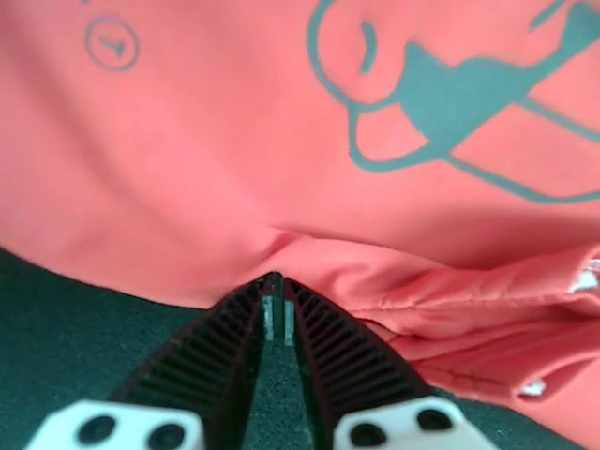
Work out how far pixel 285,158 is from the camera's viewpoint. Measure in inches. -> approx. 5.0 inches
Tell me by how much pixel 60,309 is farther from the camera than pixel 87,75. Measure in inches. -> approx. 2.4 inches
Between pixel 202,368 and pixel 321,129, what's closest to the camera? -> pixel 202,368
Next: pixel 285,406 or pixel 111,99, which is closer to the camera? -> pixel 111,99
